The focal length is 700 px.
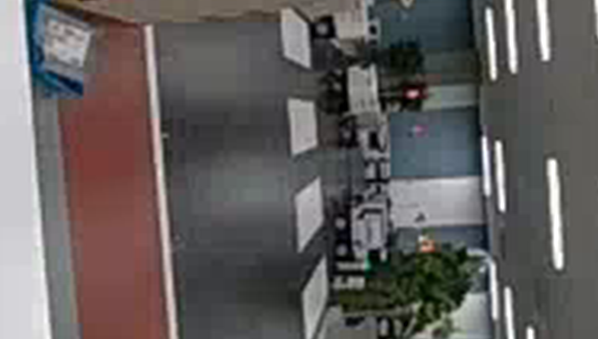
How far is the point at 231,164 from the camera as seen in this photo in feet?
14.72

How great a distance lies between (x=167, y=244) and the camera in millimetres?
3236

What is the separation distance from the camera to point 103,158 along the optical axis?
2587mm

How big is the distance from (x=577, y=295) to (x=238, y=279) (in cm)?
458.9

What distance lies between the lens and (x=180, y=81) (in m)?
3.53

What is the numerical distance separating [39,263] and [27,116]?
98 millimetres

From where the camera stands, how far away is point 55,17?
193.6cm

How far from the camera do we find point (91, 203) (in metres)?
2.46

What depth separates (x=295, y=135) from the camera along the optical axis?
23.041 ft

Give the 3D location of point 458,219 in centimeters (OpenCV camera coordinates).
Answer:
(252.1, 79.2, 1167.9)

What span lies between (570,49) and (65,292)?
6366 mm

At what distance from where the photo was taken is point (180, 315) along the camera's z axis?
3.37m

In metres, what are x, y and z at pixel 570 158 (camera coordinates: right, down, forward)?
(2.788, -0.124, 7.672)

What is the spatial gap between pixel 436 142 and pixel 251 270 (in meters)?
7.33

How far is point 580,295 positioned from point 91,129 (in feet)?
21.04

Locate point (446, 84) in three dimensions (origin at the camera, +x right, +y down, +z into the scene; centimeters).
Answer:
(232.3, -137.7, 1159.5)

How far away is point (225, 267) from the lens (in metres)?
4.18

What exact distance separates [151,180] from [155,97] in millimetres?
404
